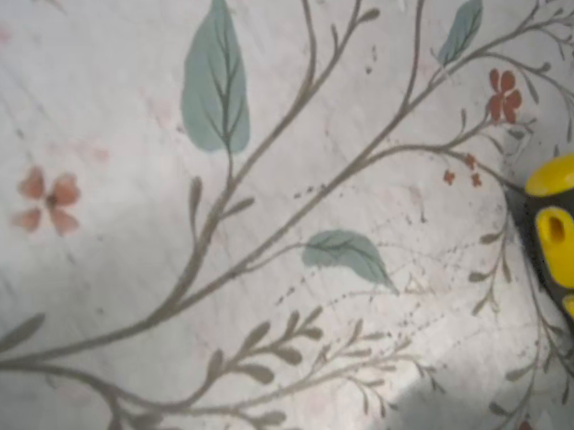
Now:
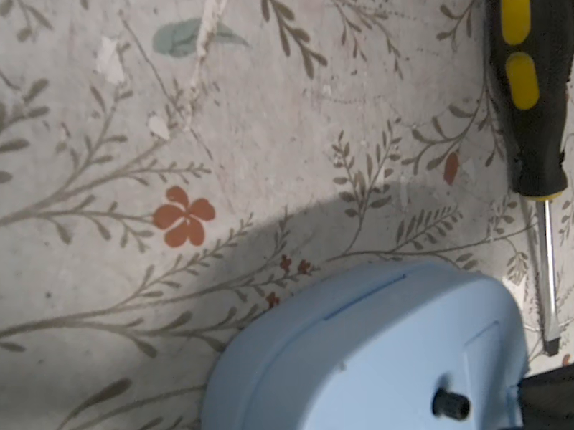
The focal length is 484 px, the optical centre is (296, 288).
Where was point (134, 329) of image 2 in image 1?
out of view
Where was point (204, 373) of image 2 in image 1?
out of view
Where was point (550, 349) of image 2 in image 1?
out of view
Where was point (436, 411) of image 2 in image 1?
out of view
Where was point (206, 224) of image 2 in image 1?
out of view
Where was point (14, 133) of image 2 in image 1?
out of view
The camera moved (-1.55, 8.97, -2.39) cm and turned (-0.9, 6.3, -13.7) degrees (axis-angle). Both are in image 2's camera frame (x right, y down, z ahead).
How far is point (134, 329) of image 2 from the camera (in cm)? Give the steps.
Match in image 1: out of view, so can't triangulate
Estimated depth ≈ 10.7 cm
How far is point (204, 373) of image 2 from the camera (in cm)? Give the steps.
Match in image 1: out of view, so can't triangulate
Estimated depth ≈ 11.8 cm
